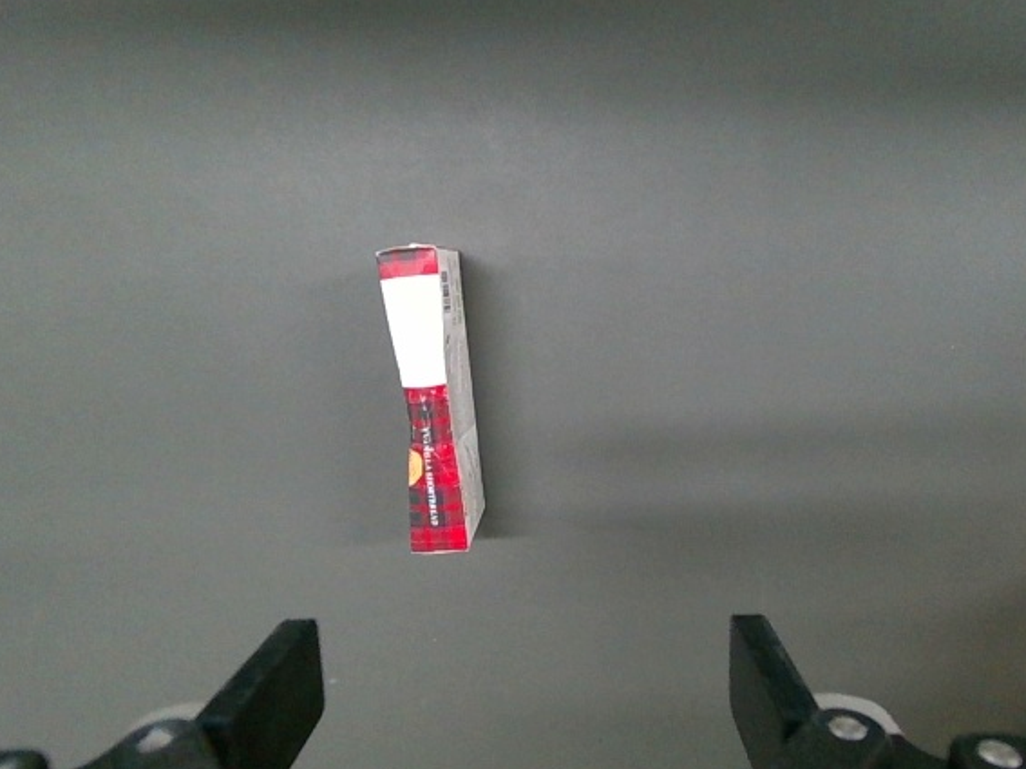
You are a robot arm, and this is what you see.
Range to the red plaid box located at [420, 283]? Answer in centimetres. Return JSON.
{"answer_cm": 43.3}

